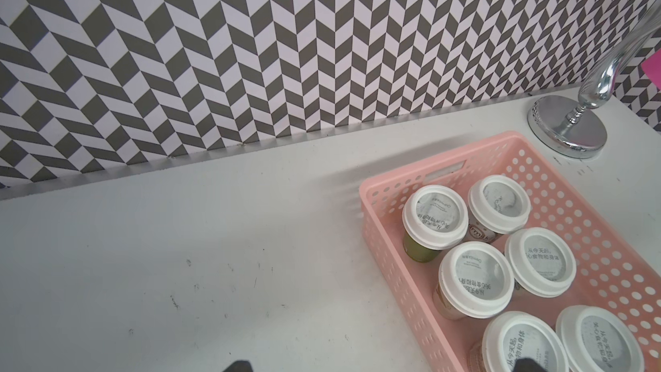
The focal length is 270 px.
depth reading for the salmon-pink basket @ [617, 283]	318 mm
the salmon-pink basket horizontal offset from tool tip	Right: 296 mm
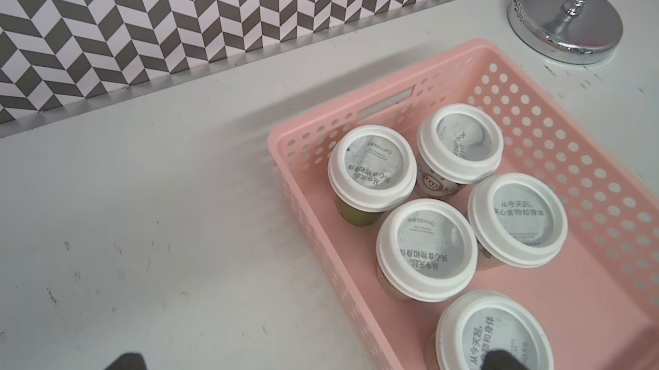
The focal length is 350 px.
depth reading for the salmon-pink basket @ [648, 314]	305 mm
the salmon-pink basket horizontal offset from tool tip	Right: 312 mm
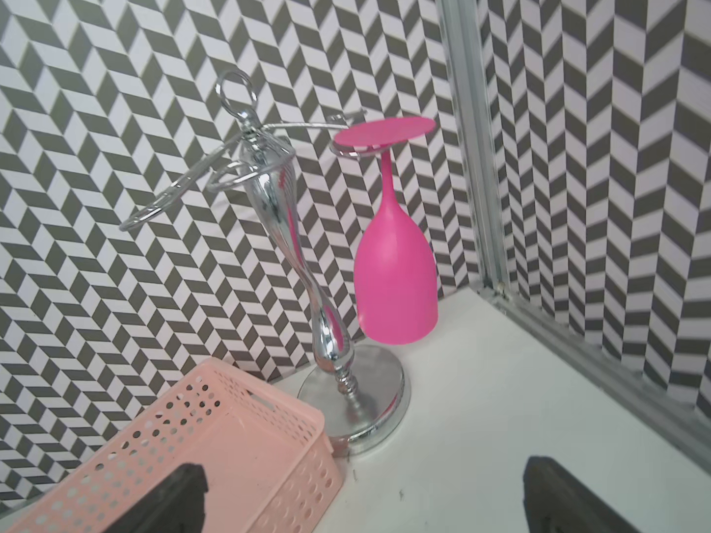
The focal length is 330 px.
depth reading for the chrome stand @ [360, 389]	394 mm
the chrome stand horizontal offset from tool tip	Right: 17 mm
